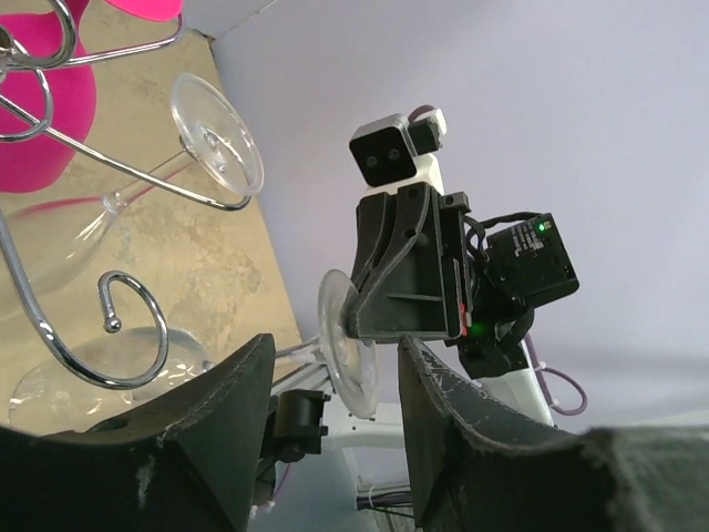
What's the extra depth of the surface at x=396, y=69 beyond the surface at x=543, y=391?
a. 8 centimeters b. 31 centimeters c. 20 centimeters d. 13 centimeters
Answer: b
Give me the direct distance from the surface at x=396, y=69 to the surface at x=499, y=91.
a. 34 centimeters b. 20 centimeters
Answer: b
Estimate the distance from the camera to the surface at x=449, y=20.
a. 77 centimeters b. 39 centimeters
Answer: a
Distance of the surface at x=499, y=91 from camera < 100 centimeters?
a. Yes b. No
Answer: a
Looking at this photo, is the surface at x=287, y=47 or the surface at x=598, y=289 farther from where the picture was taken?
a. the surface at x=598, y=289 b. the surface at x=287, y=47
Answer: b
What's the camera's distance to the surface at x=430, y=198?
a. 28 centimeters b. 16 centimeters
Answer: a
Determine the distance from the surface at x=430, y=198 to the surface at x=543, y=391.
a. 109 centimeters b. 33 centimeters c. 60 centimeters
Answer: b
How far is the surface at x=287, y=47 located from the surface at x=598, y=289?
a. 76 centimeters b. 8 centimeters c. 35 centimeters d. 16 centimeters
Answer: a
